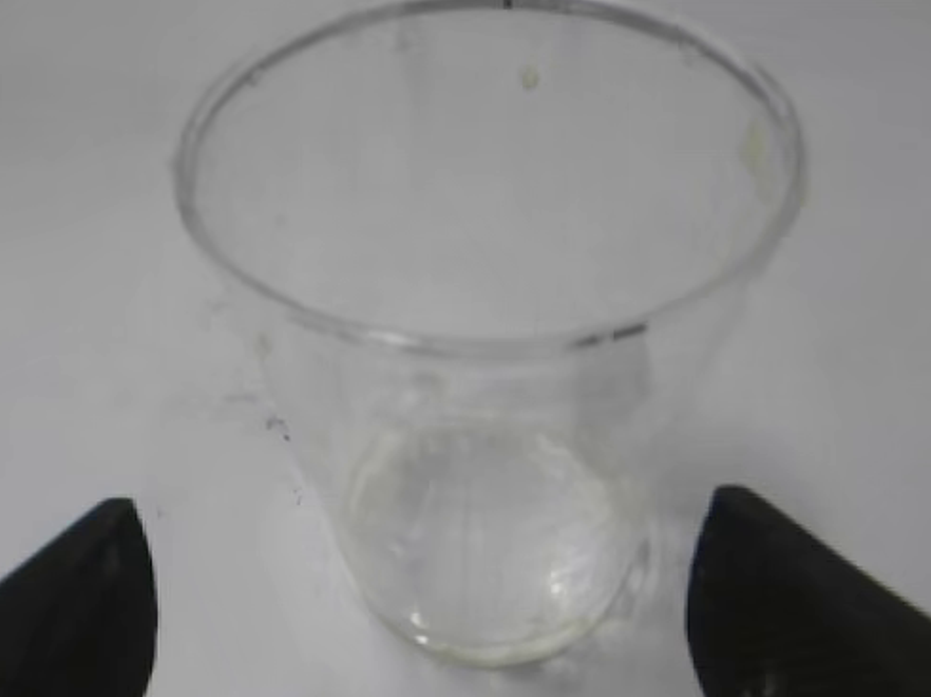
fingertips to the cup @ column 489, row 321:
9.8 cm
